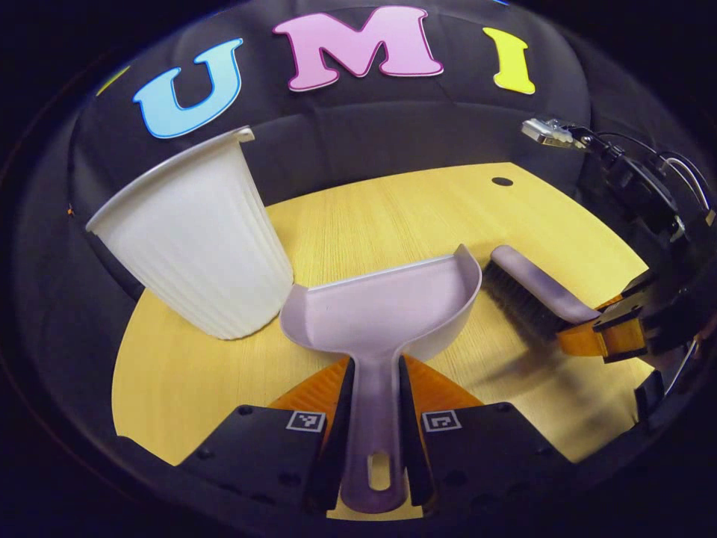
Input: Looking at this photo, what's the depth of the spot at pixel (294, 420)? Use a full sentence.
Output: The camera is separated from the spot at pixel (294, 420) by 6.6 centimeters.
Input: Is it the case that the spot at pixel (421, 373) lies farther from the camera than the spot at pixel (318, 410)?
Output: Yep.
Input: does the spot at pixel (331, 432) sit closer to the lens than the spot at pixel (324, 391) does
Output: Yep.
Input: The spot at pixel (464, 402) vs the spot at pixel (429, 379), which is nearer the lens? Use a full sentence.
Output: Depth-wise, of the spot at pixel (464, 402) and the spot at pixel (429, 379), the nearer is the spot at pixel (464, 402).
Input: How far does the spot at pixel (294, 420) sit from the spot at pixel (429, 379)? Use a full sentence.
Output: The vector from the spot at pixel (429, 379) to the spot at pixel (294, 420) has a length of 6.6 centimeters.
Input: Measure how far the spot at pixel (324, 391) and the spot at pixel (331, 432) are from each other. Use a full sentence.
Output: Measured point to point, the spot at pixel (324, 391) and the spot at pixel (331, 432) are 3.0 centimeters apart.
